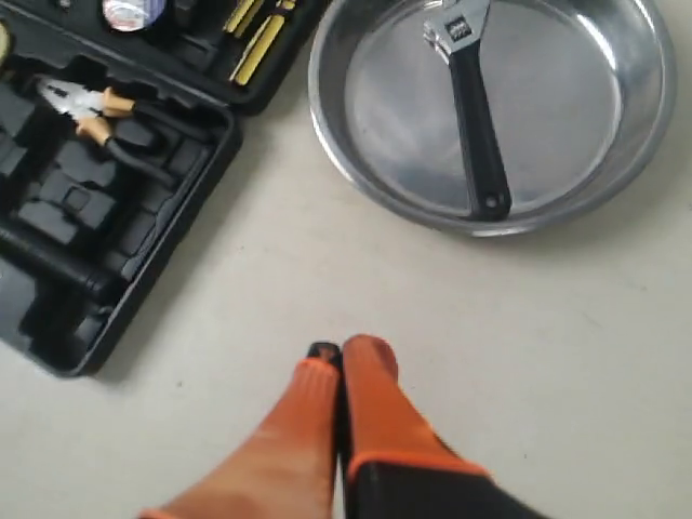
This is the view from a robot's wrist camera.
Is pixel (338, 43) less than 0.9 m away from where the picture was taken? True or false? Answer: True
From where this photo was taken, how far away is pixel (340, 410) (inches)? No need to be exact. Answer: 4
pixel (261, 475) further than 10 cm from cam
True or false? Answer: False
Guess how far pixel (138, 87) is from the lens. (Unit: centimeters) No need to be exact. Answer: 41
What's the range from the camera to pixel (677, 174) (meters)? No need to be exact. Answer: 0.37
